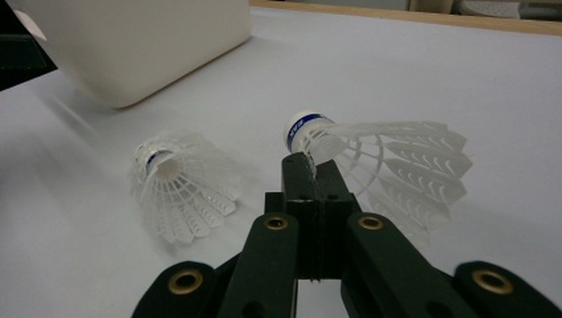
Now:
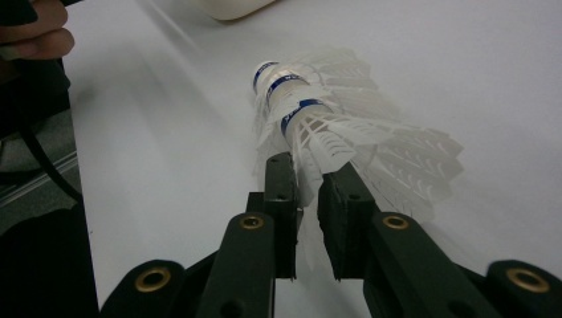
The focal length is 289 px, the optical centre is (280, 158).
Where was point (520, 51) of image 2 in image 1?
[316, 114]
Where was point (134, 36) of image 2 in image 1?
[35, 126]
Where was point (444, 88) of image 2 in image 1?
[271, 142]
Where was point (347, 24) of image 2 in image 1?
[214, 104]
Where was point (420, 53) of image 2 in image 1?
[259, 121]
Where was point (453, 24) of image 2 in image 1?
[282, 99]
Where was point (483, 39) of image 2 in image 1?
[297, 108]
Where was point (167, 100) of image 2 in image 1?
[68, 177]
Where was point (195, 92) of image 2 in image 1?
[93, 167]
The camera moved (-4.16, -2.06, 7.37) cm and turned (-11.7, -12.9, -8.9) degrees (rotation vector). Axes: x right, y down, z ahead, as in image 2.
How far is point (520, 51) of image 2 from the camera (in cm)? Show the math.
In image 1: (316, 114)
Lens distortion: small
Corrected for the turn = (316, 114) rotated by (11.7, 12.9, 8.9) degrees = (401, 58)
Shift in x = 401 − 520 = -119 px
Pixels from centre = 401 − 280 = 121 px
Depth = (focal length × move right − pixels from centre × move ahead) ÷ shift = (289 × (-4.16) − 121 × 7.37) ÷ (-119) = (-1202.24 − 891.77) ÷ (-119) = -2094.01 ÷ (-119) = 17.6 cm
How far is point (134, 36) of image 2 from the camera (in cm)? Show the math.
In image 1: (35, 126)
Lens distortion: small
Corrected for the turn = (35, 126) rotated by (11.7, 12.9, 8.9) degrees = (132, 43)
Shift in y = 43 − 36 = 7 px, too small to triangulate
Estimated depth ≈ 30.9 cm
